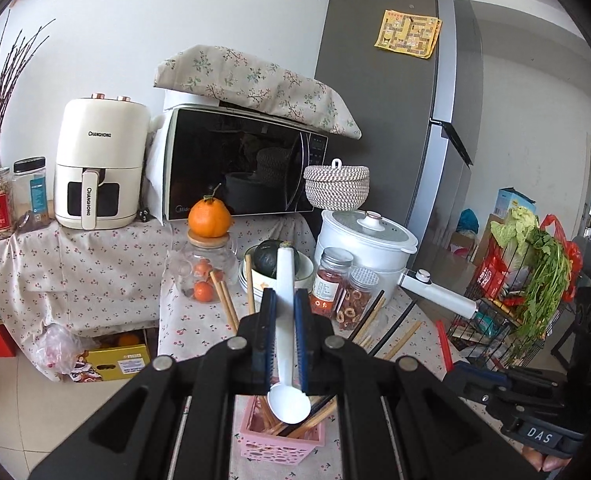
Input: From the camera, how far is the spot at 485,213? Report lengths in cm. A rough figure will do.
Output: 210 cm
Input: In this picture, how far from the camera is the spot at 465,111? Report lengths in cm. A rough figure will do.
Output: 64 cm
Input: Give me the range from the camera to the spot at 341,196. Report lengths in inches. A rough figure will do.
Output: 21 in
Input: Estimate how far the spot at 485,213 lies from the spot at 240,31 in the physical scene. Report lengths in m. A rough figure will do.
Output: 2.83 m
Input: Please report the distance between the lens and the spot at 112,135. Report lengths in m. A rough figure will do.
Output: 0.35 m
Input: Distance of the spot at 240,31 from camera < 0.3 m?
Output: no
